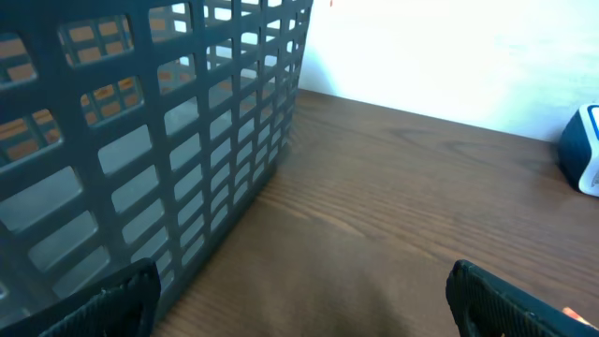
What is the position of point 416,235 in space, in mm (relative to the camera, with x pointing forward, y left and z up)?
(331, -125, -72)

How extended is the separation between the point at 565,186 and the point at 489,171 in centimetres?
10.2

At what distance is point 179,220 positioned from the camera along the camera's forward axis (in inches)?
7.92

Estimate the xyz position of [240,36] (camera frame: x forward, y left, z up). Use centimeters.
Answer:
(18.7, 3.8, 8.2)

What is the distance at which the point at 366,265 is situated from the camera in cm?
29.5

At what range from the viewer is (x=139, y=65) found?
12.3 cm

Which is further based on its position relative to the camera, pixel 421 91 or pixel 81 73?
pixel 421 91

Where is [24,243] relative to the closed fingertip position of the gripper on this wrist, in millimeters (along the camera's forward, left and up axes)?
(6, 93, 8)

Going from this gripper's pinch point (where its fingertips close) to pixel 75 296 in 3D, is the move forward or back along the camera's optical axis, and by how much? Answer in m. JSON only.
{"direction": "back", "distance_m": 0.025}

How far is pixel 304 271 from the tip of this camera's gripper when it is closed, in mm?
199

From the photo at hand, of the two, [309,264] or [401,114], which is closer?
[309,264]

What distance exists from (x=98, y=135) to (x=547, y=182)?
1.757 ft

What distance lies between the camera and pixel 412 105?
1.927 ft

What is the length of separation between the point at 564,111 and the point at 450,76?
191mm

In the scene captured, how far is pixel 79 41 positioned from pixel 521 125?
66.3cm

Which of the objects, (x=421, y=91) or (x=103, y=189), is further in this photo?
(x=421, y=91)

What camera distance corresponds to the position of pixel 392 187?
0.397 m

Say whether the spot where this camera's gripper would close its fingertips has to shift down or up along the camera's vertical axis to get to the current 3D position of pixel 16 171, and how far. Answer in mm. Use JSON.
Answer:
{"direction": "up", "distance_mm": 33}

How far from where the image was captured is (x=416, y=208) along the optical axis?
36.7 cm

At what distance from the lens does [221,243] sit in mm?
303

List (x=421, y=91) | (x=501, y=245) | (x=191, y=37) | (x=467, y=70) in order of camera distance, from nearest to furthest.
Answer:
(x=191, y=37), (x=501, y=245), (x=467, y=70), (x=421, y=91)

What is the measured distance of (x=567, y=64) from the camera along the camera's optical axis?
0.466 meters

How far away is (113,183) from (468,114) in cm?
59.0

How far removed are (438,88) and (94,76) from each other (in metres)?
0.564

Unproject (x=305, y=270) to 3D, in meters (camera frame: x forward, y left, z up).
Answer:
(0.285, -0.004, -0.095)

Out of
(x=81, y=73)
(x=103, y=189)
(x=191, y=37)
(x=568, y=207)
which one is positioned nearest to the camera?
(x=81, y=73)

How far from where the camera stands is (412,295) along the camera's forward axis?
0.272 meters
